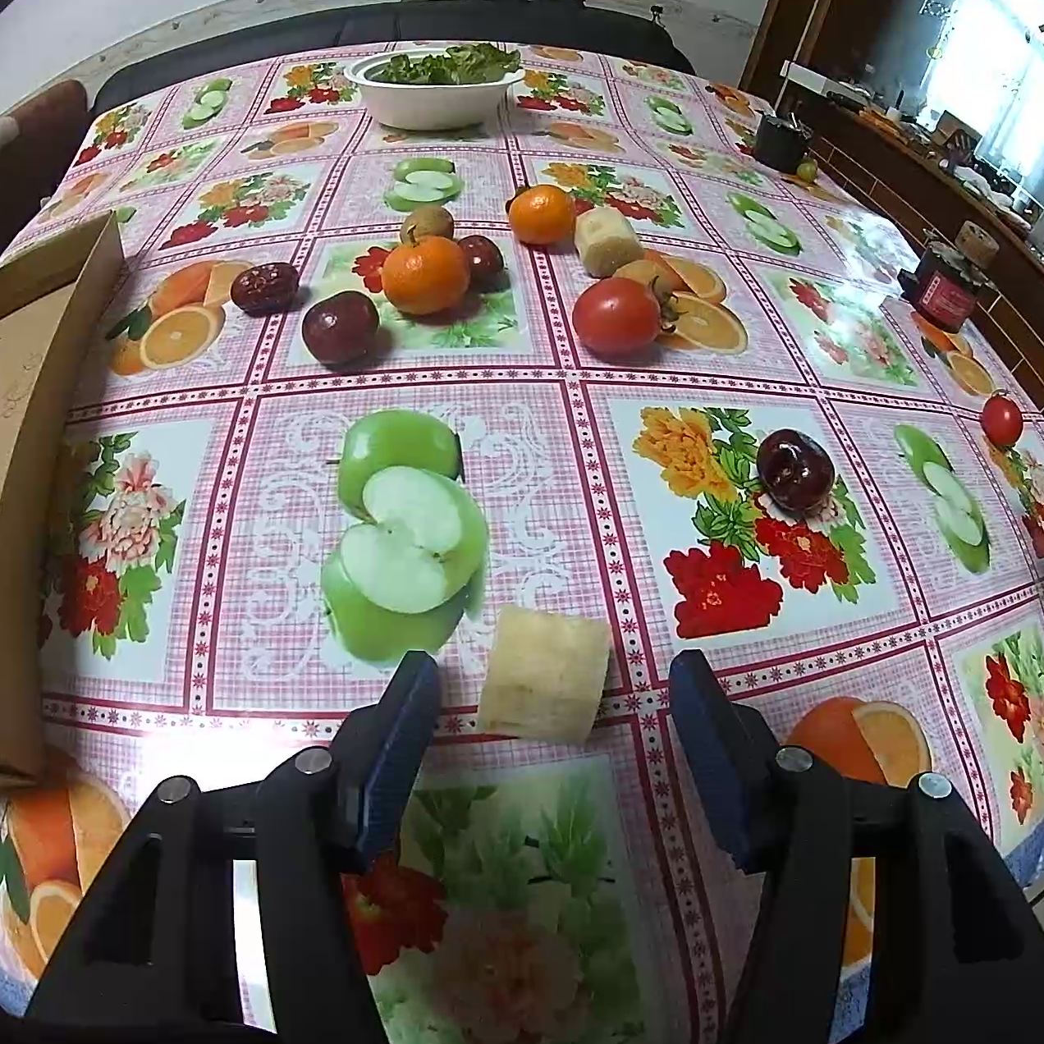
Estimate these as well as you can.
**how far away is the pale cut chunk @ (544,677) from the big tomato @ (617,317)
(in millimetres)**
Somewhere around 136 mm.

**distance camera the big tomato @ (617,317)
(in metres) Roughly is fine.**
The depth is 0.18 m.

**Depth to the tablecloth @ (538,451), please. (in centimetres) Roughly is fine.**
Maybe 17 cm.

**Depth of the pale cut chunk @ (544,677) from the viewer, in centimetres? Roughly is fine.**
Estimated at 10 cm.

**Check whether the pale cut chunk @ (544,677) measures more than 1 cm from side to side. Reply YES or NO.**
YES

